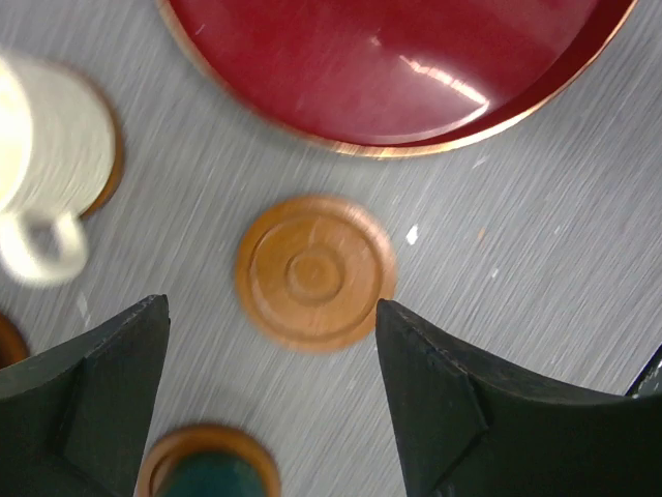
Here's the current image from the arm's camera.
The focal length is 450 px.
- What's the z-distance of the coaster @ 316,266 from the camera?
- 0.306 m
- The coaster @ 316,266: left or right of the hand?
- right
